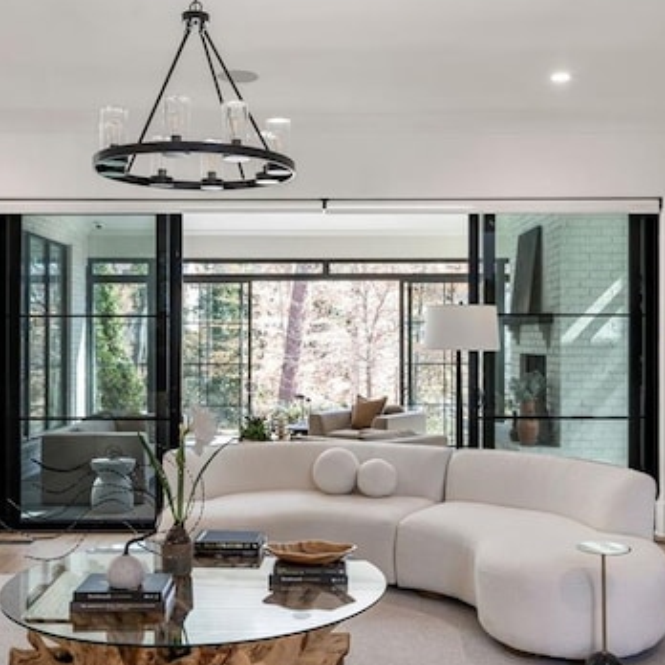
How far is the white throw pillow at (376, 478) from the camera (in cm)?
485.0
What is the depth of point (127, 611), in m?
2.852
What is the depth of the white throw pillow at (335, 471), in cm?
491.8
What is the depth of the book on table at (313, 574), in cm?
324.2
